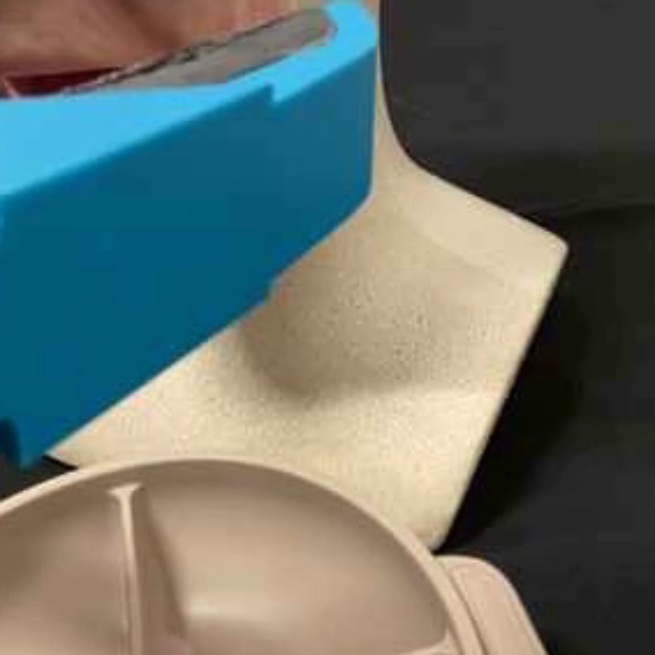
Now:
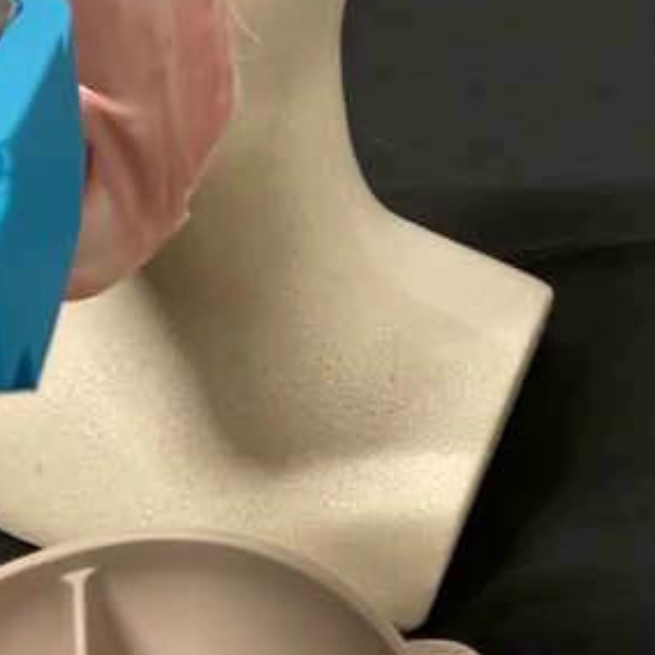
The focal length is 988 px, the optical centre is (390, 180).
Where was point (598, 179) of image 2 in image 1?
[609, 143]
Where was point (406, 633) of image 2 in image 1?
[429, 550]
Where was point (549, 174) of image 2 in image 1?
[562, 137]
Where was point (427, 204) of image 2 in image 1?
[442, 162]
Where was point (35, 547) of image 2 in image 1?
[76, 466]
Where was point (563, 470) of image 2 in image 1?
[572, 414]
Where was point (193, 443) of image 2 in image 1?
[229, 374]
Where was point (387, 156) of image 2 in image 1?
[414, 114]
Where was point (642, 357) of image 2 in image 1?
[649, 313]
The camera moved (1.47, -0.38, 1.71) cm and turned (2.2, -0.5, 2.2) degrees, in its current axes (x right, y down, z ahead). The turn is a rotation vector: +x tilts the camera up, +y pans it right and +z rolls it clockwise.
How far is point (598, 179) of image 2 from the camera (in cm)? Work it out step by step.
In image 1: (609, 143)
Lens distortion: small
Corrected for the turn = (609, 143) rotated by (-2.2, 0.5, -2.2) degrees = (617, 172)
Shift in x = 617 - 598 = 19 px
Pixels from centre = 617 - 390 = 227 px
Depth = (focal length · move right - pixels from centre · move ahead) / shift = (988 · 1.47 - 227 · 1.71) / 19 = (1452.36 - 388.17) / 19 = 1064.19 / 19 = 56.0 cm
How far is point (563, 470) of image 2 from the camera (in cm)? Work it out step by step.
In image 1: (572, 414)
Lens distortion: small
Corrected for the turn = (572, 414) rotated by (-2.2, 0.5, -2.2) degrees = (592, 447)
Shift in x = 592 - 563 = 29 px
Pixels from centre = 592 - 390 = 202 px
Depth = (focal length · move right - pixels from centre · move ahead) / shift = (988 · 1.47 - 202 · 1.71) / 29 = (1452.36 - 345.42) / 29 = 1106.94 / 29 = 38.2 cm
